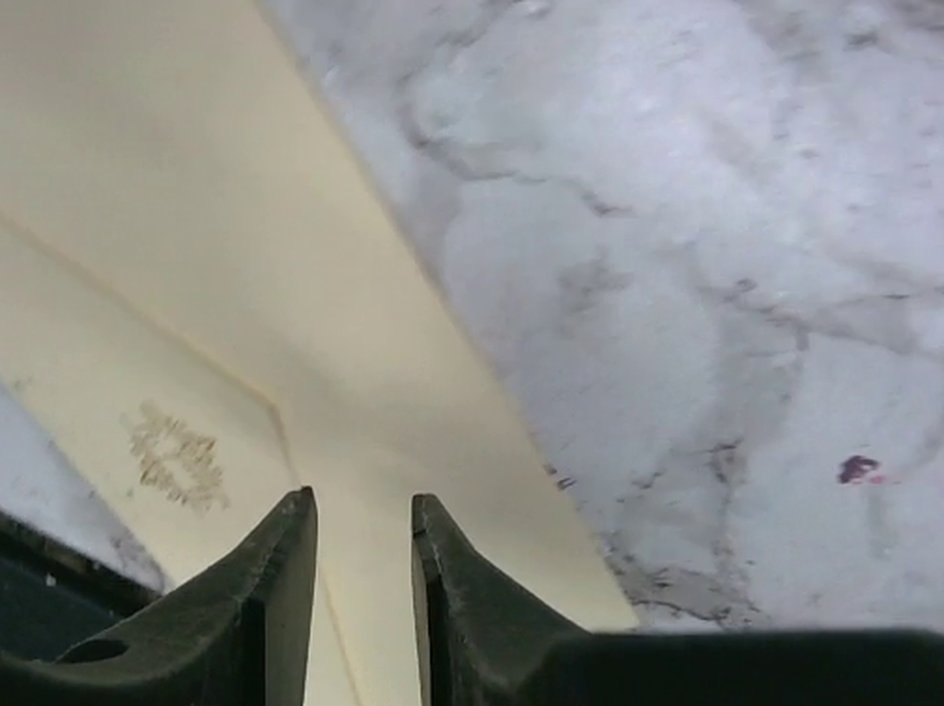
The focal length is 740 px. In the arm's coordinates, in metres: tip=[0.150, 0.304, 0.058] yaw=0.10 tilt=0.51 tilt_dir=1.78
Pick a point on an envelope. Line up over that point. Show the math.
Envelope: at (105, 167)
Spot straight below the gripper: (379, 427)
Gap right in the image ≈ -0.063 m
Gap up in the image ≈ 0.067 m
Image right, in the arm's axes = (cos(yaw), sin(yaw)) = (cos(0.10), sin(0.10)) = (0.995, 0.100)
Image up, in the arm's axes = (-sin(yaw), cos(yaw)) = (-0.100, 0.995)
Move = gap right * image right + gap up * image up = -0.063 * (0.995, 0.100) + 0.067 * (-0.100, 0.995) = (-0.069, 0.060) m
Target = tip + move = (0.150, 0.304) + (-0.069, 0.060) = (0.081, 0.364) m
Length of the move = sqrt((-0.069)^2 + 0.060^2) = 0.091 m
Lined up before the move (within 0.02 m)? 0.091 >= 0.02, so no
